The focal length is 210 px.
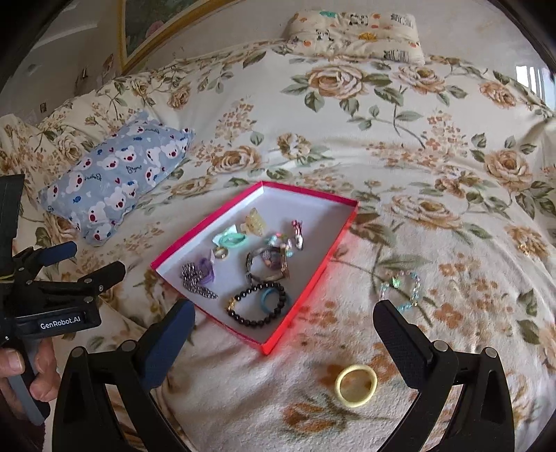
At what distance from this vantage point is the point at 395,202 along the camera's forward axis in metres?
0.365

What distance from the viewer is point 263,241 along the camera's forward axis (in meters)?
0.331

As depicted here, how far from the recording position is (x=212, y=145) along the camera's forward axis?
646mm

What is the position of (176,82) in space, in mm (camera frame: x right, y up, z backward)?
(-468, 685, -671)

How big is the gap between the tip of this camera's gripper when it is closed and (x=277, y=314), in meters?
0.104

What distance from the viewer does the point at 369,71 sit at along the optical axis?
0.434m

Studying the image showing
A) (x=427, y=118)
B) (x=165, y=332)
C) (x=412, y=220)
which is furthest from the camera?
(x=427, y=118)

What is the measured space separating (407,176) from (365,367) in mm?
451

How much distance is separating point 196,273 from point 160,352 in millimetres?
223

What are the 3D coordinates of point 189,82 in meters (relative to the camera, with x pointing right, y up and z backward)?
(-0.377, 0.630, -0.632)

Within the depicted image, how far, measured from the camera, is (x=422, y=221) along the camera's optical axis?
309mm

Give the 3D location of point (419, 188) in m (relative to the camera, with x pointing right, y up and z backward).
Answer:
(0.302, 0.109, -0.393)

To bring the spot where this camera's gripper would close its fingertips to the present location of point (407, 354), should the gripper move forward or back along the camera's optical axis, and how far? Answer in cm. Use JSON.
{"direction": "back", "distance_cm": 6.3}

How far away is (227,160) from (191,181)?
0.132 m

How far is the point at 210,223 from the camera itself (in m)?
0.356

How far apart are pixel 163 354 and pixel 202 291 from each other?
0.203 metres

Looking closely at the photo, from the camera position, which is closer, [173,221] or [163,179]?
[173,221]

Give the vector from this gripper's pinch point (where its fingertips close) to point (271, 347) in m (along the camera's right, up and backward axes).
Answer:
(-0.011, -0.070, -0.059)

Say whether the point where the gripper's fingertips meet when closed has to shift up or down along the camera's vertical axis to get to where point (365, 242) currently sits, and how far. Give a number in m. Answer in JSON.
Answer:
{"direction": "up", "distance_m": 0.029}

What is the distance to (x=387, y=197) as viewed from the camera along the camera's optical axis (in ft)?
1.255

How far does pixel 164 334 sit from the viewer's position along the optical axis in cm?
7.2

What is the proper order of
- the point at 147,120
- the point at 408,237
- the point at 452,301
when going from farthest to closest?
the point at 147,120, the point at 408,237, the point at 452,301

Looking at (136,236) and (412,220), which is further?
(136,236)

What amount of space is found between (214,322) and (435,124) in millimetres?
670

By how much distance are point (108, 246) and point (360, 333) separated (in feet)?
1.905

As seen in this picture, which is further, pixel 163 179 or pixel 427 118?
pixel 163 179

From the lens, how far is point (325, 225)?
1.127ft
